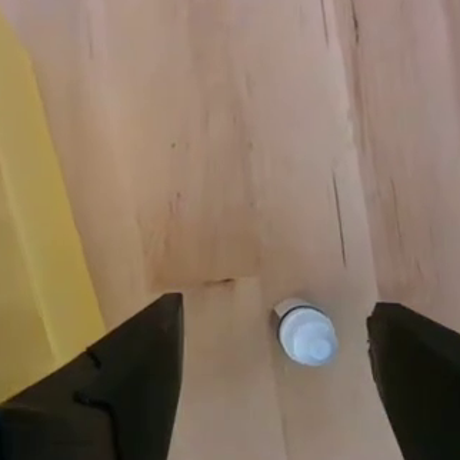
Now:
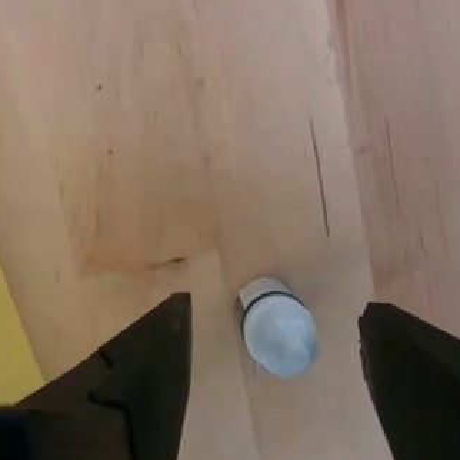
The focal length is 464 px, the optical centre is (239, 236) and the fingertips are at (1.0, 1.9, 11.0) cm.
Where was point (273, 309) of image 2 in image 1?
[304, 316]
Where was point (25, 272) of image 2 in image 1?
[109, 287]
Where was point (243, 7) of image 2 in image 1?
[284, 89]
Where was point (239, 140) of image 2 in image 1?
[277, 188]
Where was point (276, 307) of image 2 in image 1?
[306, 316]
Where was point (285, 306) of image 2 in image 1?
[311, 317]
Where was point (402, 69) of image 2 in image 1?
[404, 136]
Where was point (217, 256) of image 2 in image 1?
[258, 277]
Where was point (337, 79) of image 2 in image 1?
[354, 143]
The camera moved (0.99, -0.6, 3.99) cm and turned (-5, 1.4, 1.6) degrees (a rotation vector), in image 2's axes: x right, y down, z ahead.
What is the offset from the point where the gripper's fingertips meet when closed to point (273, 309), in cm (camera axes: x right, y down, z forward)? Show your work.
Match in image 1: (304, 316)
Lens distortion: small
Without the rotation = (304, 316) rotated by (5, -1.4, -1.6) degrees = (293, 273)
Disparity in y = 273 - 309 = -36 px
Pixels from centre = 273 - 236 = 37 px
Depth = (focal length * move down - pixels from centre * move ahead) / disparity = (464 * (-0.6) - 37 * 3.99) / (-36) = (-278.4 - 147.63) / (-36) = -426.03 / (-36) = 11.8 cm
Right of the camera = (x - centre x) * depth / focal length = (273 - 239) * 11.8 / 464 = 0.9 cm
Down from the camera = (y - centre y) * depth / focal length = (309 - 236) * 11.8 / 464 = 1.9 cm
Offset = (right, down, depth) - fingertips = (0.9, 1.9, 11.8) - (1.0, 1.9, 11.0) = (-0.1, 0.0, 0.8) cm
Is that point where the fingertips would close? maybe
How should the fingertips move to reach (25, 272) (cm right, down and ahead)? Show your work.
Match in image 1: (109, 287)
Lens distortion: small
Without the rotation = (109, 287) rotated by (5, -1.4, -1.6) degrees = (98, 250)
Disparity in x = 98 - 25 = 73 px
Pixels from centre = 98 - 239 = -141 px
Depth = (focal length * move right - pixels from centre * move ahead) / disparity = (464 * 0.99 - (-141) * 3.99) / 73 = (459.36 - (-562.59)) / 73 = 1021.95 / 73 = 14.0 cm
Right of the camera = (x - centre x) * depth / focal length = (25 - 239) * 14.0 / 464 = -6.5 cm
Down from the camera = (y - centre y) * depth / focal length = (272 - 236) * 14.0 / 464 = 1.1 cm
Offset = (right, down, depth) - fingertips = (-6.5, 1.1, 14.0) - (1.0, 1.9, 11.0) = (-7.5, -0.8, 3.0) cm
Is that point where the fingertips would close? no
